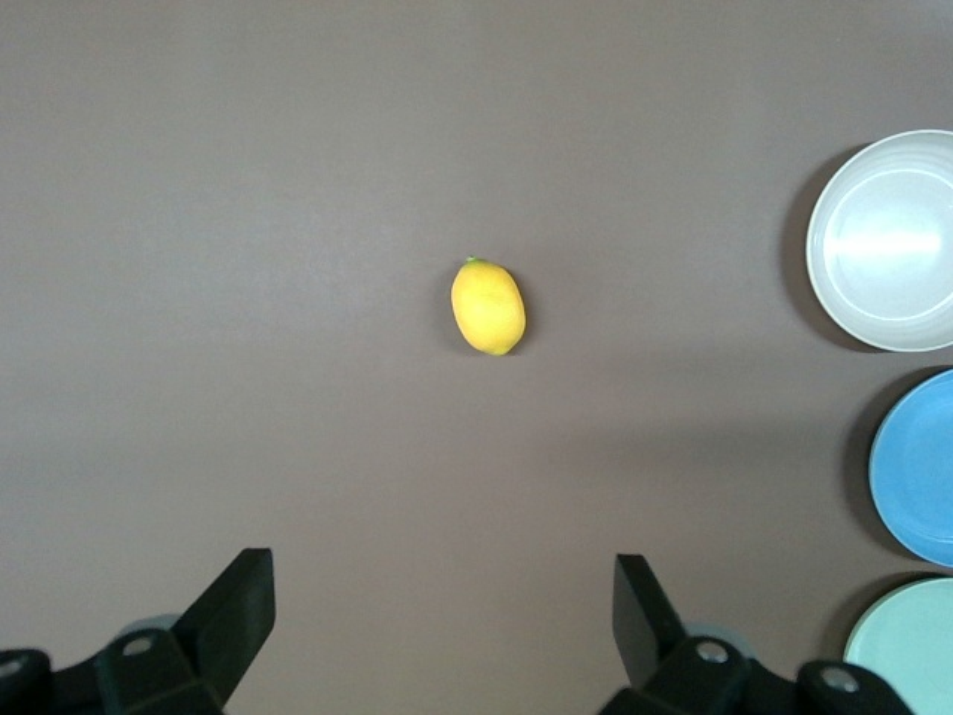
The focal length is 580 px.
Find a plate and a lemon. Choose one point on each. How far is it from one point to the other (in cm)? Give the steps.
Plate: pixel (882, 219), depth ≈ 52.9 cm
Lemon: pixel (484, 294), depth ≈ 50.2 cm
Difference across the image ≈ 37.5 cm
Depth difference = 52.9 − 50.2 = 2.7 cm
Straight-line distance = √(difference across the image² + depth difference²) = √(37.5² + 2.7²) = 37.6 cm
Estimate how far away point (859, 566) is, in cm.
57.6
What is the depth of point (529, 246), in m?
0.554
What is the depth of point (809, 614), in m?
0.583
